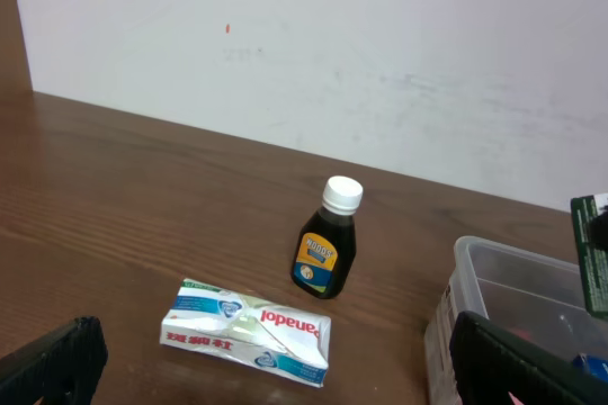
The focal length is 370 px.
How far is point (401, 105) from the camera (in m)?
0.55
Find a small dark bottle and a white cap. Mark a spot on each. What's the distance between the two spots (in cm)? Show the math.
Small dark bottle: at (325, 252), depth ≈ 31.4 cm
White cap: at (340, 197), depth ≈ 28.9 cm
Difference in the image plane ≈ 4.8 cm
Depth difference = 31.4 - 28.9 = 2.5 cm
Straight-line distance = √(difference in the image plane² + depth difference²) = √(4.8² + 2.5²) = 5.4 cm
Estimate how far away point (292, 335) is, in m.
0.26
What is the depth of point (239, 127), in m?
0.62
